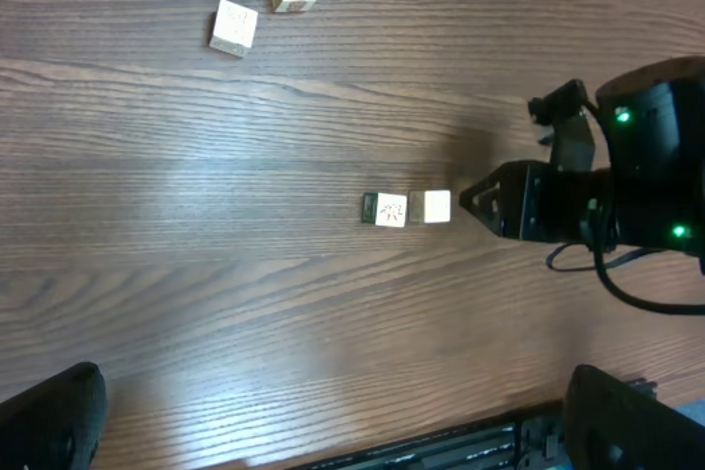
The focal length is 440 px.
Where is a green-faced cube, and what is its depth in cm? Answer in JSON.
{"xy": [385, 205], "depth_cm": 40.4}
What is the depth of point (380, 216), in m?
0.403
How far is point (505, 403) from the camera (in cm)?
52.0
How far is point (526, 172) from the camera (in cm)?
35.7
